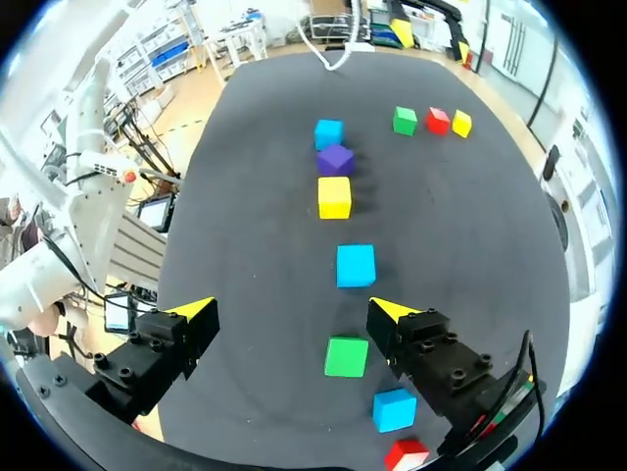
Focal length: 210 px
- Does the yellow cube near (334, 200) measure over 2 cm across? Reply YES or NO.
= YES.
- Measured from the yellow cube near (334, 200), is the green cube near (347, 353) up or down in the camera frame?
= down
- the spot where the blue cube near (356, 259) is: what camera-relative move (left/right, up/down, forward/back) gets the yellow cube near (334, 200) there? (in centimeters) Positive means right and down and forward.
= (1.3, 5.0, -2.6)
